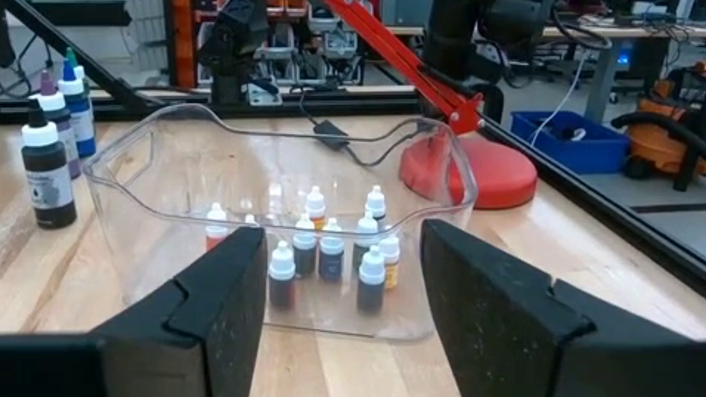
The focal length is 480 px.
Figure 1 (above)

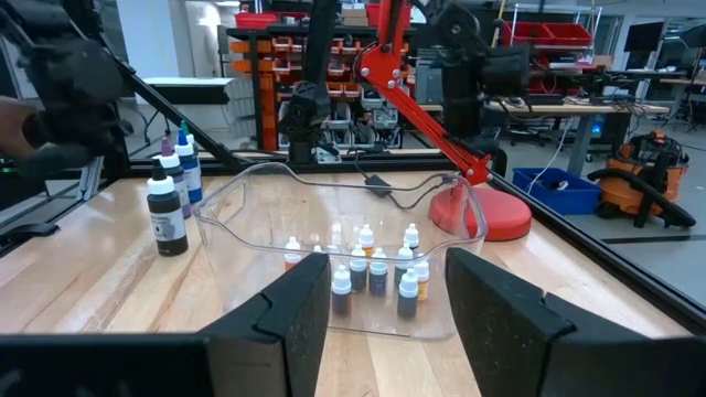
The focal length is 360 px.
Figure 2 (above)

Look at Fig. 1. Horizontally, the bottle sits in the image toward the left.
